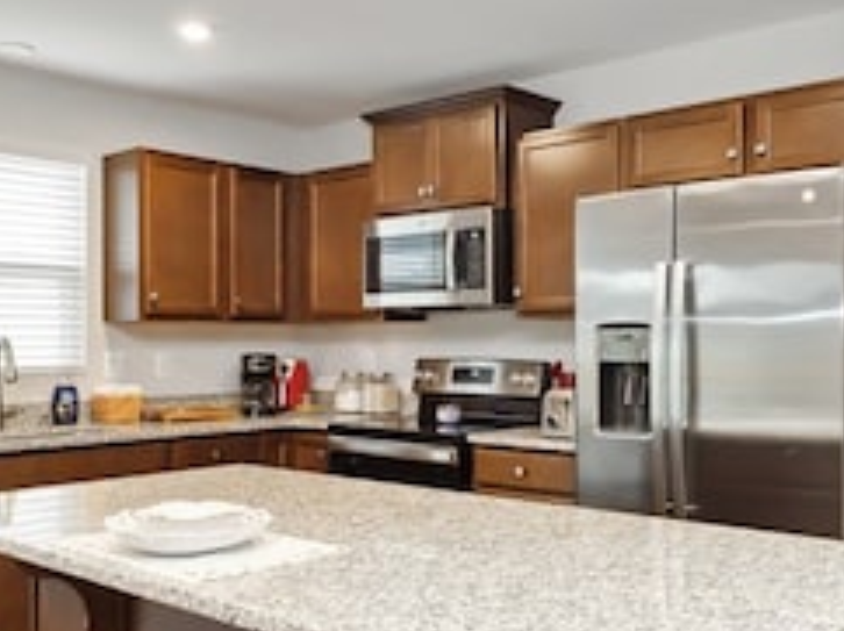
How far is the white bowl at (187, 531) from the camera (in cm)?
183.3
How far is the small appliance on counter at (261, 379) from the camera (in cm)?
540.8
